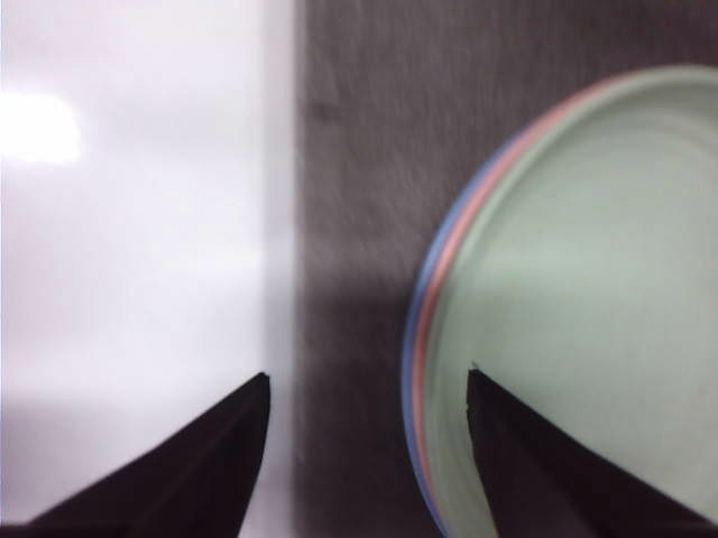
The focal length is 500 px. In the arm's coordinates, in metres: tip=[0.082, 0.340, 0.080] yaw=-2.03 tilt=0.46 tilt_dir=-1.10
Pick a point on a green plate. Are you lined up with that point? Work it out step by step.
Green plate: pixel (583, 314)
Going straight down, the gripper lands at: (321, 347)
Gap right in the picture ≈ 0.108 m
Gap up in the picture ≈ 0.011 m
Picture right, in the arm's axes = (cos(yaw), sin(yaw)) = (cos(-2.03), sin(-2.03)) = (-0.443, -0.896)
Picture up, in the arm's axes = (-sin(yaw), cos(yaw)) = (0.896, -0.443)
Move = gap right × picture right + gap up × picture up = 0.108 × (-0.443, -0.896) + 0.011 × (0.896, -0.443) = (-0.038, -0.102) m
Goal = tip + move = (0.082, 0.340) + (-0.038, -0.102) = (0.044, 0.238) m
Length of the move = √((-0.038)² + (-0.102)²) = 0.109 m
Lined up (within 0.02 m)? 0.109 ≥ 0.02, so no
